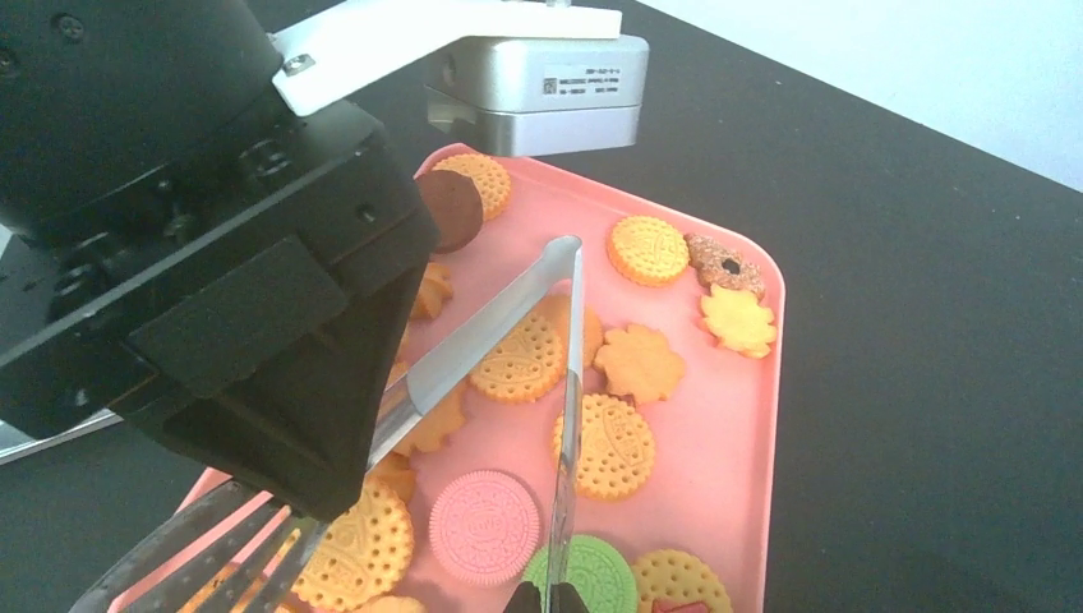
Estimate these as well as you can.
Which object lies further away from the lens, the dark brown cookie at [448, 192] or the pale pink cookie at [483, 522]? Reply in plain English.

The dark brown cookie is more distant.

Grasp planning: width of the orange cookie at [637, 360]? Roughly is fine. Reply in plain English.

4 centimetres

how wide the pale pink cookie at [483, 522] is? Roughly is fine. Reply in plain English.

Just about 4 centimetres.

